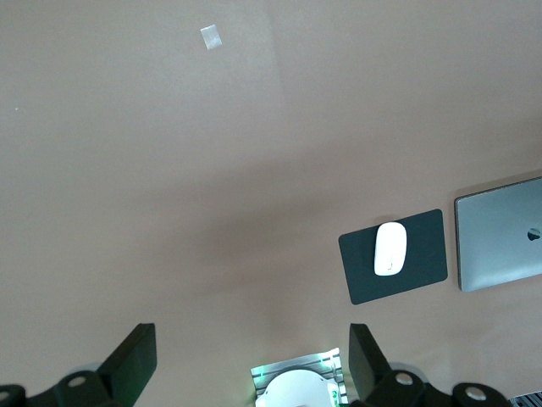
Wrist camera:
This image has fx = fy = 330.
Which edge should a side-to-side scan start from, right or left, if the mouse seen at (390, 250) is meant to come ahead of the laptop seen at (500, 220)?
Left

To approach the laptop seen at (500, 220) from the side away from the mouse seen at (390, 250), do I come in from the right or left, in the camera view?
Right

